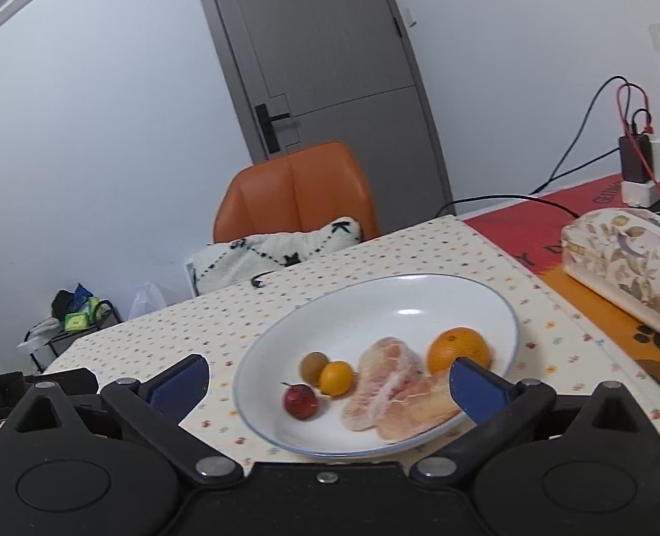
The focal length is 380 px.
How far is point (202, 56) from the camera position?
148.4 centimetres

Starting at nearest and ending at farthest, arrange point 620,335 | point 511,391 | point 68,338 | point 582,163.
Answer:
1. point 511,391
2. point 620,335
3. point 582,163
4. point 68,338

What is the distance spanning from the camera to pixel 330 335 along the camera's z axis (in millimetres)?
328

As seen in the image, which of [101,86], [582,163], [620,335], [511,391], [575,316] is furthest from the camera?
[101,86]

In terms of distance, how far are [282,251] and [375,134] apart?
1.01 meters

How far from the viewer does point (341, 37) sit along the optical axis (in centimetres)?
150.9

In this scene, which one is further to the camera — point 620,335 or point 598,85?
point 598,85

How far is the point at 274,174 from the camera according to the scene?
1.03m

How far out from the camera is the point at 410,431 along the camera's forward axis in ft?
0.62

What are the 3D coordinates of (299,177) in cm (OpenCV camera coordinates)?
(-8.3, -24.5, 99.8)

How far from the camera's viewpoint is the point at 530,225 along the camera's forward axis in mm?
450

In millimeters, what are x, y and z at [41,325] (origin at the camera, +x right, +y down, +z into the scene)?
(-1579, 316, 1600)

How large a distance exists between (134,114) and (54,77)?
581 mm

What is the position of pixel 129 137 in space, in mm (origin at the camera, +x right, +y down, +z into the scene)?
(-971, -635, 1561)

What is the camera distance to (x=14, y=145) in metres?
1.46

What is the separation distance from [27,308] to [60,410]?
2.48 metres

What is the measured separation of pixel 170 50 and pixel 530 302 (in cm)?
182.2

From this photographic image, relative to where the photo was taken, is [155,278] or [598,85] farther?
[155,278]

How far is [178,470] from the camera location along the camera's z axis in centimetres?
5.5

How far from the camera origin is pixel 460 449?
6.1 cm

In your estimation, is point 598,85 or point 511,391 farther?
point 598,85

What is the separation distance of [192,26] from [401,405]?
1.86 m

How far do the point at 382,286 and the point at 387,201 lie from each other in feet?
4.92
